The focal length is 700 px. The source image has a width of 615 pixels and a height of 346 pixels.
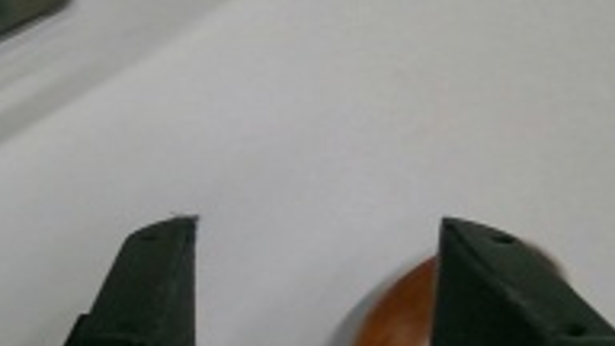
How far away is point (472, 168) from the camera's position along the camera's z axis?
0.21 meters

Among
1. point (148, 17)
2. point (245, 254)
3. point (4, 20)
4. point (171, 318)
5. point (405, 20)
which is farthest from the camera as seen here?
point (405, 20)

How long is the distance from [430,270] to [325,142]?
0.179 ft

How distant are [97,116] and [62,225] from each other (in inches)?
1.48

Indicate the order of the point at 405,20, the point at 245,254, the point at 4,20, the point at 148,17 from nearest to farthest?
the point at 245,254
the point at 4,20
the point at 148,17
the point at 405,20

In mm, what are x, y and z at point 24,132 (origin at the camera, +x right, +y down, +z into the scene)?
(-78, -11, 186)

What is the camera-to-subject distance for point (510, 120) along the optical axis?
23.1 centimetres

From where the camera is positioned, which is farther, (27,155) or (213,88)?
(213,88)

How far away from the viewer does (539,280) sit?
0.278 feet

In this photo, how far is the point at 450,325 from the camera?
0.313 feet

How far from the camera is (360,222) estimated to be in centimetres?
19.3

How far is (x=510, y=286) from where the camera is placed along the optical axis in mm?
83

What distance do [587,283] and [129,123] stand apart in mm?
136

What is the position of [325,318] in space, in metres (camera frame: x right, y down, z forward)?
(0.004, 0.036, 0.172)

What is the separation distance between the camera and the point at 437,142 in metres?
0.22

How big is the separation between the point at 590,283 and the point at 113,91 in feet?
0.48

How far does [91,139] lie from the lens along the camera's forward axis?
0.19m

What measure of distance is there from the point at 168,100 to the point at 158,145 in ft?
0.06

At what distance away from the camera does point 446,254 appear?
97mm

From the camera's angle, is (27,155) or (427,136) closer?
(27,155)

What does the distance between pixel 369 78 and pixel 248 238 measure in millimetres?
76

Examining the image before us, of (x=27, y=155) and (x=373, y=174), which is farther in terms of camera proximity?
(x=373, y=174)

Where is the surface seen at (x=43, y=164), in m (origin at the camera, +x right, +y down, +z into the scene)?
(-0.070, -0.002, 0.181)
